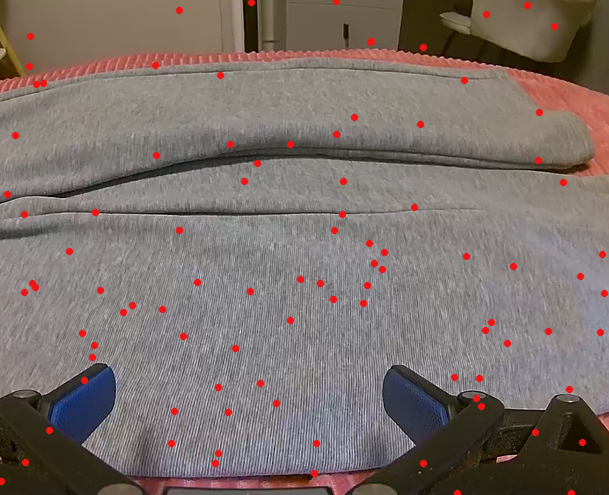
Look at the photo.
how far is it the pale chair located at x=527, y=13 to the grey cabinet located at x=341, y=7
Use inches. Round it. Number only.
25
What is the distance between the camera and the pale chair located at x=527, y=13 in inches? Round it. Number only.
46
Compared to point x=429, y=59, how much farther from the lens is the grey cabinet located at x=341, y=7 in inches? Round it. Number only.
28
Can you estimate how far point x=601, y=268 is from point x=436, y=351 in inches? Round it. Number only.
7
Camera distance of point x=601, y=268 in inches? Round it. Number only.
11
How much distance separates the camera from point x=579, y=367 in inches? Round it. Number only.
9
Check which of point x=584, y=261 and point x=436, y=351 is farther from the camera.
point x=584, y=261
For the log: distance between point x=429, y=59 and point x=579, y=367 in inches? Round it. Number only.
21
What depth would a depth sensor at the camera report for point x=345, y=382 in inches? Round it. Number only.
8
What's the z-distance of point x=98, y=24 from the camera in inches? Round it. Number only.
63
